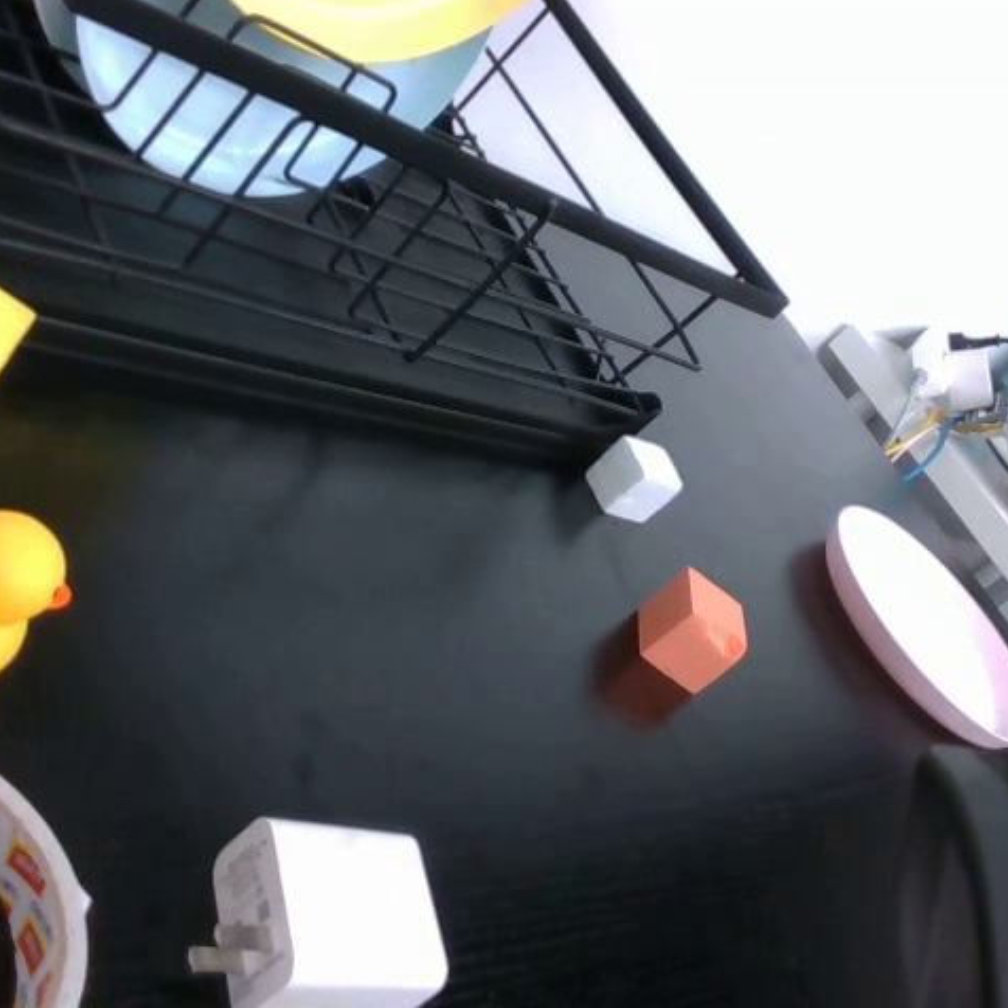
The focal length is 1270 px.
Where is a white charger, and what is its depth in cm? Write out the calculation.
Location: (325, 907)
Endpoints: (219, 912), (435, 912)
Apparent size = 435 − 219 = 216 px
Real size ≈ 5.8 cm
Depth = focal length × real size ÷ apparent size = 1270 × 5.8 ÷ 216 = 34.1 cm
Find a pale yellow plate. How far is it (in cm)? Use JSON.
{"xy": [358, 24], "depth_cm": 51.7}
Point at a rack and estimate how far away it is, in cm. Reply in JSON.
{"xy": [401, 293], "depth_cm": 61.6}
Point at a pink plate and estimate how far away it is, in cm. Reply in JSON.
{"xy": [918, 621], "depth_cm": 89.4}
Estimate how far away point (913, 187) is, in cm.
126.9
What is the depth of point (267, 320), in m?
0.521
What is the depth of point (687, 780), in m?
0.554
